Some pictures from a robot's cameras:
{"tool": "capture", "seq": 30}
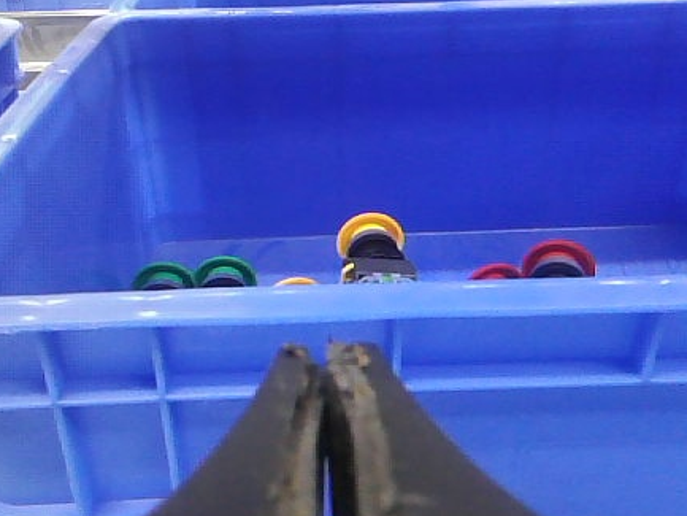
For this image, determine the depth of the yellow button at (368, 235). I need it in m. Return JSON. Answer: {"answer_m": 0.432}
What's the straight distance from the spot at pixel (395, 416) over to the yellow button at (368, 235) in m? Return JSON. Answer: {"answer_m": 0.343}
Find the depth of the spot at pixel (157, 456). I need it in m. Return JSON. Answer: {"answer_m": 0.229}
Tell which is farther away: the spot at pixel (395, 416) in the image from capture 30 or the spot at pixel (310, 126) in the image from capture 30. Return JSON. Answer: {"answer": "spot at pixel (310, 126) in the image from capture 30"}
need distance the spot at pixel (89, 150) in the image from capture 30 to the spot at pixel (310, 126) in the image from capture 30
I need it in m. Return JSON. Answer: {"answer_m": 0.156}
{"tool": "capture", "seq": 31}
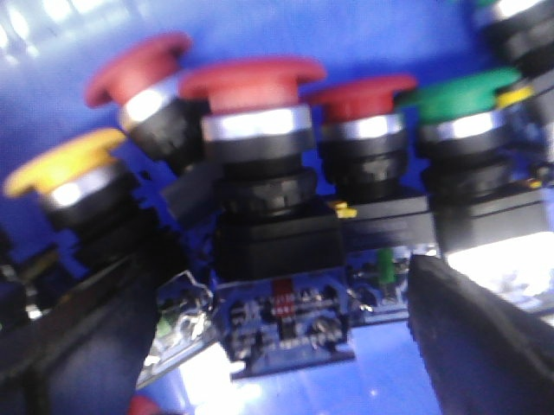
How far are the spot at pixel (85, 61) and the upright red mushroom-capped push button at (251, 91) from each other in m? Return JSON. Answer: {"answer_m": 0.078}
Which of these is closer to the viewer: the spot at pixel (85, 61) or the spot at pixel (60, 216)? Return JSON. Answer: {"answer": "spot at pixel (60, 216)"}
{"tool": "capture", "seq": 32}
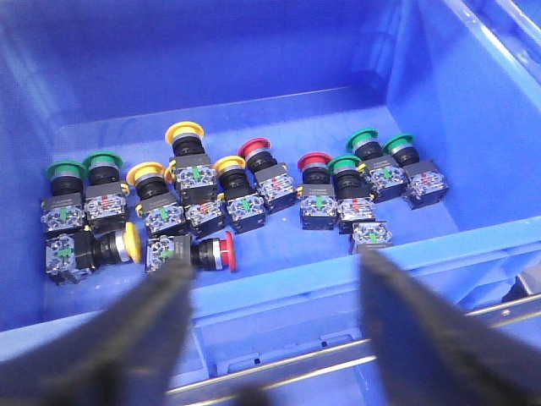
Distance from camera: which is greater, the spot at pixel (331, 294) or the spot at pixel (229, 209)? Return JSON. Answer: {"answer": "spot at pixel (229, 209)"}
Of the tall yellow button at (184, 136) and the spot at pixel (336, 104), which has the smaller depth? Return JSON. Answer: {"answer": "tall yellow button at (184, 136)"}
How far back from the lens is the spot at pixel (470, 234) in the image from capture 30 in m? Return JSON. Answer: {"answer_m": 0.544}
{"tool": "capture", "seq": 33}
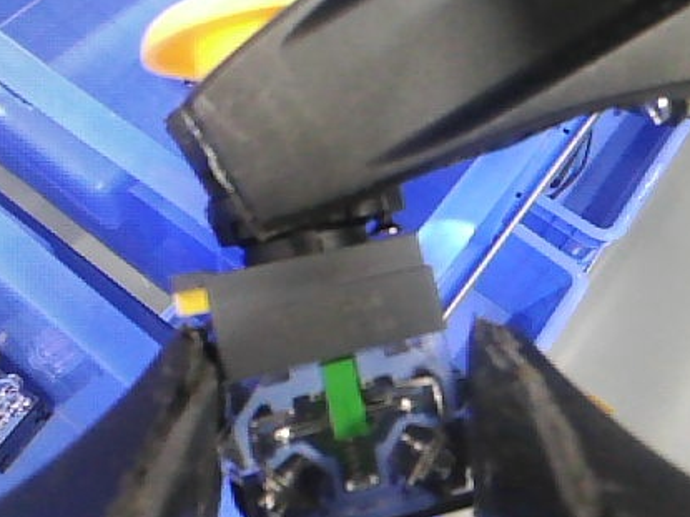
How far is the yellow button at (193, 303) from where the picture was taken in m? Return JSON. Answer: {"answer_m": 0.116}
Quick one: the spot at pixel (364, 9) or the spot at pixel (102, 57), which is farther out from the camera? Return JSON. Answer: {"answer": "spot at pixel (102, 57)"}
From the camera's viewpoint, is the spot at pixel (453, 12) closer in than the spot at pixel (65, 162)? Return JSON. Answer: {"answer": true}
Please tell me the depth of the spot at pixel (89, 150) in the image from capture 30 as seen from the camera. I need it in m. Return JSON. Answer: {"answer_m": 0.387}
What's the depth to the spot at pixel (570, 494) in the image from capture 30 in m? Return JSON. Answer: {"answer_m": 0.248}
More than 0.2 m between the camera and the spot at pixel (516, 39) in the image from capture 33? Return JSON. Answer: {"answer": false}
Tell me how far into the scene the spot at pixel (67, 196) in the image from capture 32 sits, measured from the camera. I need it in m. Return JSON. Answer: {"answer_m": 0.387}
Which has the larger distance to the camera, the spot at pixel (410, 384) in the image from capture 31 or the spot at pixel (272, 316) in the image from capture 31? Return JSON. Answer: {"answer": "spot at pixel (410, 384) in the image from capture 31"}
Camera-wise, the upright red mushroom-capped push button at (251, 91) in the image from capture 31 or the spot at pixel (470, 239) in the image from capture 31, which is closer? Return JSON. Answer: {"answer": "upright red mushroom-capped push button at (251, 91) in the image from capture 31"}
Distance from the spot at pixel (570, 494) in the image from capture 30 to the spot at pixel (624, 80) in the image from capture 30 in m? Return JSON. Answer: {"answer_m": 0.329}
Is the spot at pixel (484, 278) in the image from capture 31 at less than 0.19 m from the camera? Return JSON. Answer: {"answer": true}
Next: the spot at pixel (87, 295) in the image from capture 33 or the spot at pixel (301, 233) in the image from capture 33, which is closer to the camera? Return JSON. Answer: {"answer": "spot at pixel (301, 233) in the image from capture 33"}
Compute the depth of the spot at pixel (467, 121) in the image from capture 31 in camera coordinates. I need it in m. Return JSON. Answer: {"answer_m": 0.129}
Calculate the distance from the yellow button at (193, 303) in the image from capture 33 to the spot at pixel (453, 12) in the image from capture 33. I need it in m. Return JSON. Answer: {"answer_m": 0.056}
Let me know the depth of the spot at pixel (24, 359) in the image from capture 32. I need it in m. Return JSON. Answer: {"answer_m": 0.064}
